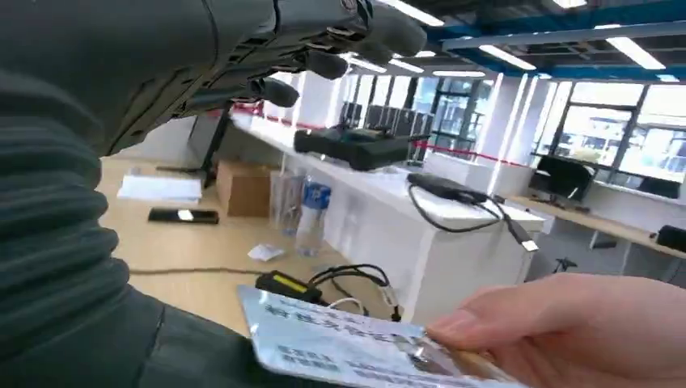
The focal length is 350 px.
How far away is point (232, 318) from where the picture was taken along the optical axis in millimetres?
521

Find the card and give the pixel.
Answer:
(339,347)

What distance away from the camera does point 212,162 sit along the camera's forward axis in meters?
1.195
